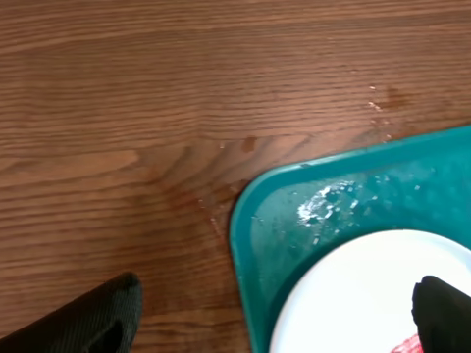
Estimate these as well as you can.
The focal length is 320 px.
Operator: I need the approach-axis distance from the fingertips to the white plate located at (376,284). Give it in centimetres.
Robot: About 10.8 centimetres.
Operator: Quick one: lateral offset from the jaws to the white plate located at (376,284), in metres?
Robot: Right by 0.073 metres.
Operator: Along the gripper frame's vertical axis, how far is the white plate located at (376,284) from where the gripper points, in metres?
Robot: Down by 0.104 metres.
